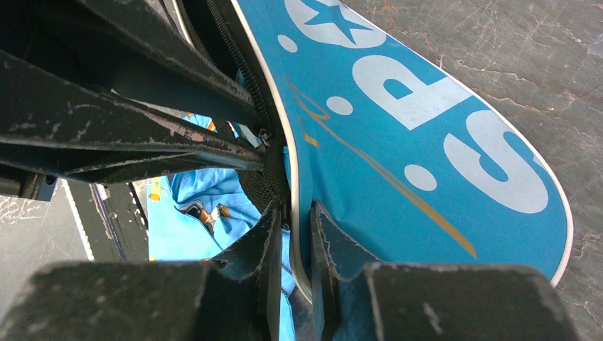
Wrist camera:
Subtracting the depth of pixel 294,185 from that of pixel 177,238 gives 24.6 cm.
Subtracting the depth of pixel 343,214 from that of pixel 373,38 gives 11.4 cm.
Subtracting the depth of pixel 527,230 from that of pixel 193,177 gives 18.8 cm.
